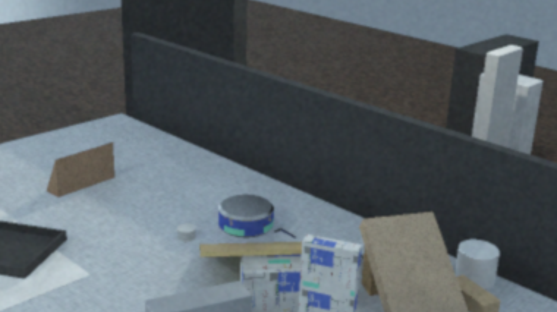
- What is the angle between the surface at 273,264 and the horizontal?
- 1°
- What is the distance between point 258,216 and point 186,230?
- 107mm
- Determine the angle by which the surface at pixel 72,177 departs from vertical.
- 0°
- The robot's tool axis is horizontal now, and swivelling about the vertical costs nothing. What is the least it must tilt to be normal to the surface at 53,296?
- 89°
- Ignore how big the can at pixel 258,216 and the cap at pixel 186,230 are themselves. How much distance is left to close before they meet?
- 40mm
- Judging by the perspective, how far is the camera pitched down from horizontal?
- 22°
